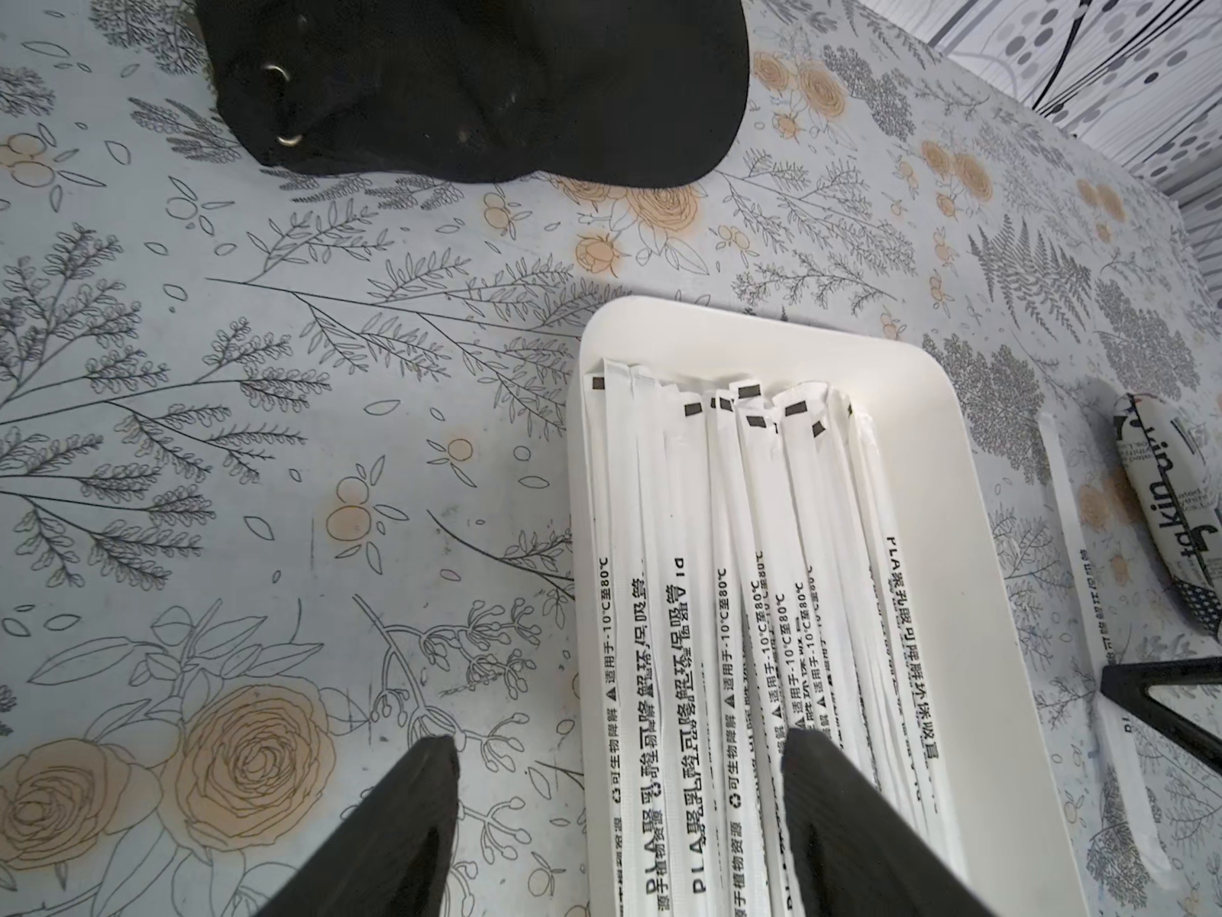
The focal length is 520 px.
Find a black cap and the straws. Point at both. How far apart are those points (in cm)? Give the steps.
Black cap: at (472, 87), depth ~ 18.8 cm
Straws: at (671, 555), depth ~ 19.6 cm
Difference across the image ~ 17.7 cm
Depth difference = 19.6 - 18.8 = 0.8 cm
Total distance = sqrt(difference across the image**2 + depth difference**2) = sqrt(17.7**2 + 0.8**2) = 17.7 cm
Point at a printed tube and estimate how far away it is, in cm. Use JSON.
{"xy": [1171, 516], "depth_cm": 32.6}
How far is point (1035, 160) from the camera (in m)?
0.431
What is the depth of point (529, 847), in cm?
15.9
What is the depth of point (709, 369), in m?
0.218
